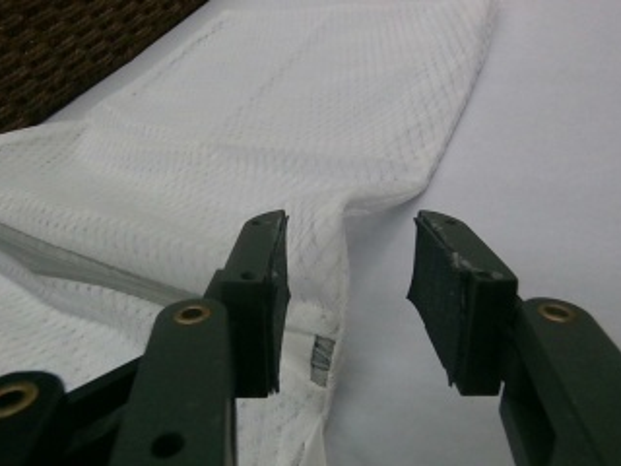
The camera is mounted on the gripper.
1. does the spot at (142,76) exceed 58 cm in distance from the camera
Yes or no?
no
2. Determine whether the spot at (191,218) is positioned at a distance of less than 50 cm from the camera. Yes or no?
yes
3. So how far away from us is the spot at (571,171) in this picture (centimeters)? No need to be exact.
Roughly 18 cm.
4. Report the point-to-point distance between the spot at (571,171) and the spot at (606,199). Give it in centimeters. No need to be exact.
My estimate is 2 cm.
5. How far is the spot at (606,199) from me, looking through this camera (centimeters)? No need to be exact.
16 cm, roughly.
